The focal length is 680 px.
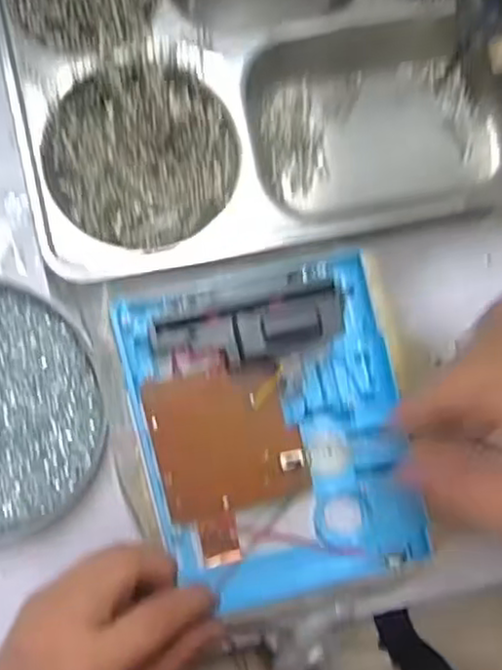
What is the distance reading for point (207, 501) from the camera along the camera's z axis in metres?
0.34

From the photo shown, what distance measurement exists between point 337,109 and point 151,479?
23.3 cm

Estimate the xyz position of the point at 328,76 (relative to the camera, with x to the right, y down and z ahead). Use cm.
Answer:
(4.3, -14.2, 39.8)

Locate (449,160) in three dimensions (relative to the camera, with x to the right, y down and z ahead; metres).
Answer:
(0.116, -0.100, 0.410)

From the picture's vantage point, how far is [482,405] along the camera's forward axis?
0.24 m

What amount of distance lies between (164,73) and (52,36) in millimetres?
59

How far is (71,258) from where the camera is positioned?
1.125ft

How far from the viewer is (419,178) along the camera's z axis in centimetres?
41.0

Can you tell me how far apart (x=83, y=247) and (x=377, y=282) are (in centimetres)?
15.2

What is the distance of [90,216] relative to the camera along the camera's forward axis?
348mm

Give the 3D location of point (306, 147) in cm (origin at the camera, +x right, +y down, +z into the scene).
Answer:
(3.1, -10.2, 39.1)

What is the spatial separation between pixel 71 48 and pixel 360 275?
0.600ft

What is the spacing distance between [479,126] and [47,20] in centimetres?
24.1

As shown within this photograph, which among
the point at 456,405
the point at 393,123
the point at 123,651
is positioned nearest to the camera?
the point at 456,405

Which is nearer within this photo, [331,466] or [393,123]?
[331,466]

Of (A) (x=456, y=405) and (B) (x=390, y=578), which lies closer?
(A) (x=456, y=405)

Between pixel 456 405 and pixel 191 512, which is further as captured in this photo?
pixel 191 512

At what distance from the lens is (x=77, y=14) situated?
0.36 meters

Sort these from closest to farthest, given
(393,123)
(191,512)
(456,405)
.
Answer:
(456,405), (191,512), (393,123)

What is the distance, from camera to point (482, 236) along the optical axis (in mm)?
411

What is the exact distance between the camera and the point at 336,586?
1.125 feet

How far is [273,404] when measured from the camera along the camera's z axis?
13.62 inches

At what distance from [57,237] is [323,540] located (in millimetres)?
206
